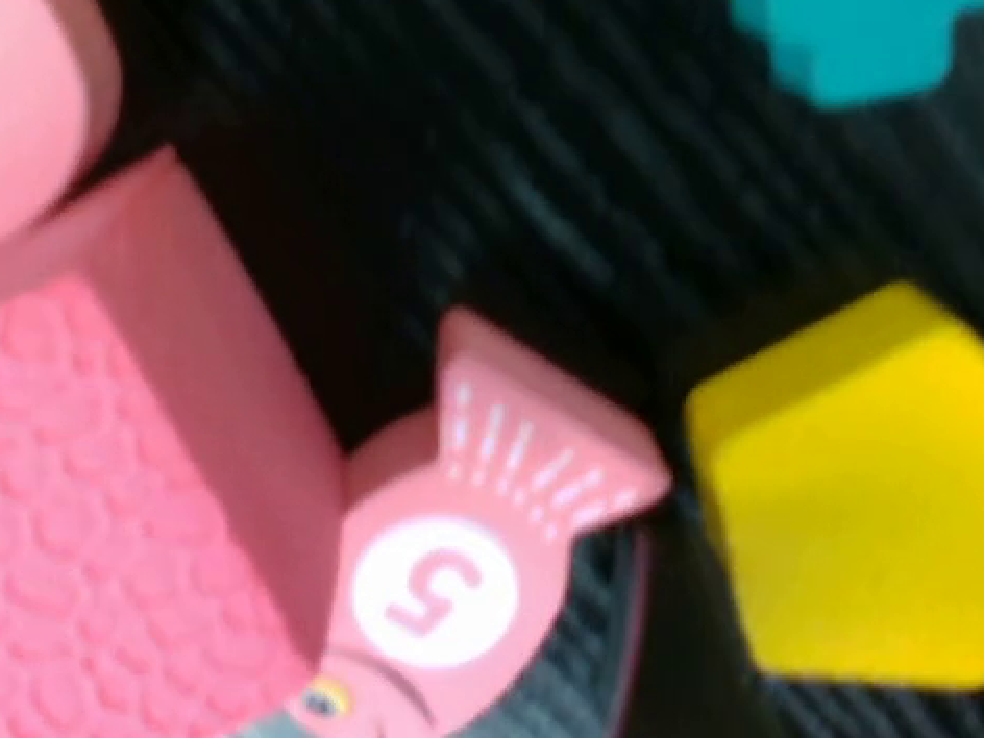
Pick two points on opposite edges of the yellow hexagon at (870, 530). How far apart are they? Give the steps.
True size ≈ 3.9 cm
Edge pixels: (870, 274), (870, 682)
Apparent size = 682 - 274 = 408 px
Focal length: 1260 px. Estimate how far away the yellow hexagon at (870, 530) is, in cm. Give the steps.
Depth = focal length * true size / apparent size = 1260 * 3.9 / 408 = 12.0 cm
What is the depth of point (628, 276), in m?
0.123
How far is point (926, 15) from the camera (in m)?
0.103
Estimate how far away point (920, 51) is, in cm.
10.4
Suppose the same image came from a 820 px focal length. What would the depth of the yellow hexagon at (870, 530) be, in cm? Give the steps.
Depth = focal length * true size / apparent size = 820 * 3.9 / 408 = 7.8 cm
